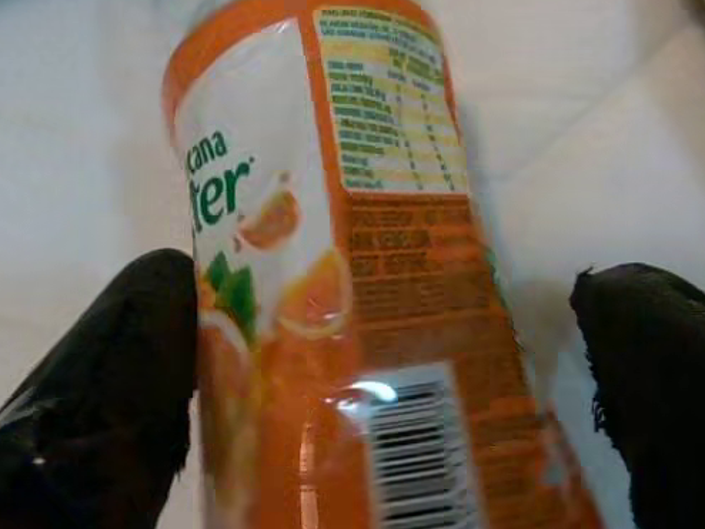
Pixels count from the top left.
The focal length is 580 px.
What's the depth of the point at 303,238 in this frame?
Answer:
7.8 cm
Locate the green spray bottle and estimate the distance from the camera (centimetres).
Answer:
no green spray bottle visible
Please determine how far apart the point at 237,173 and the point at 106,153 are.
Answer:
6.2 cm
